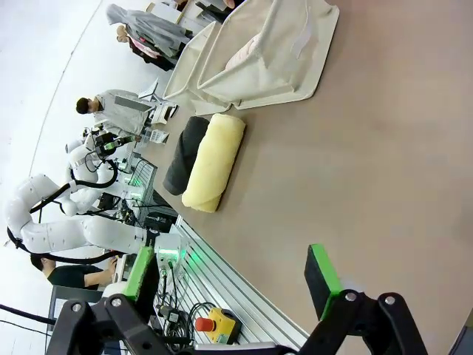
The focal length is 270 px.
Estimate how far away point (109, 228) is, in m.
0.880
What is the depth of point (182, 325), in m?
0.852
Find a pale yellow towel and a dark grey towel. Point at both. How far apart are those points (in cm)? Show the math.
Pale yellow towel: at (219, 146), depth ≈ 54.6 cm
Dark grey towel: at (176, 180), depth ≈ 70.2 cm
Difference in the image plane ≈ 14.3 cm
Depth difference = 70.2 - 54.6 = 15.6 cm
Total distance = sqrt(difference in the image plane^2 + depth difference^2) = sqrt(14.3^2 + 15.6^2) = 21.2 cm
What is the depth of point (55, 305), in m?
1.028
